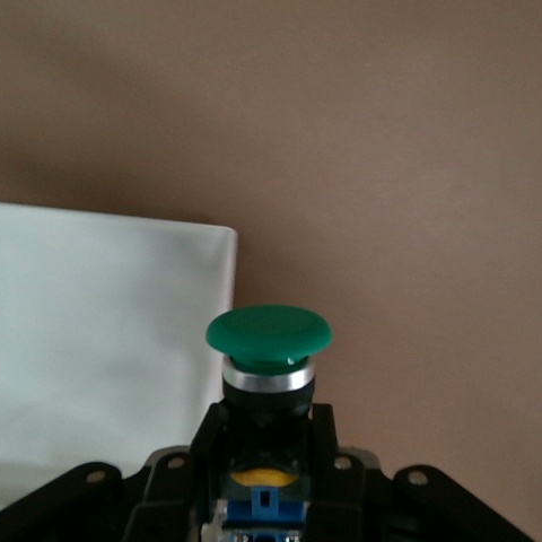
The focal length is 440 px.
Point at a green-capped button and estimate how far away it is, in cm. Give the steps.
Location: (270, 339)
Opposite edges: (207, 339), (330, 339)
Size in pixels = 330 - 207 = 123 px
True size ≈ 3.9 cm
Distance from the camera = focal length × true size / size in pixels = 440 × 3.9 / 123 = 14.0 cm
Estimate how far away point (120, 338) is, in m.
0.33
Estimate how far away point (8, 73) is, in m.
0.37
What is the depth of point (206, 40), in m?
0.36
